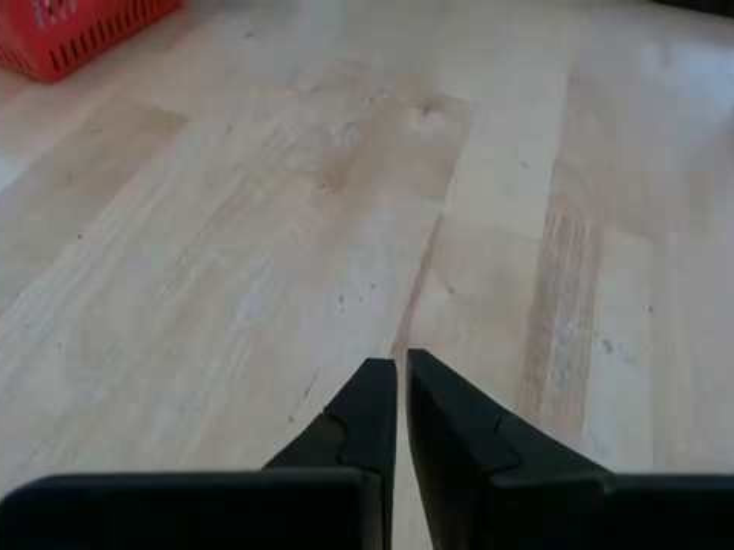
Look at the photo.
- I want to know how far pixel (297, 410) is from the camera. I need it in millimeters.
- 165 mm
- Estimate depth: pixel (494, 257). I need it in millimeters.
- 215 mm
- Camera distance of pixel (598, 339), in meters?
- 0.193 m
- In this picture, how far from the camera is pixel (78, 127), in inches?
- 9.8 in
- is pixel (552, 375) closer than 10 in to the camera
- yes
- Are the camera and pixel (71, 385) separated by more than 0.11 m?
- yes
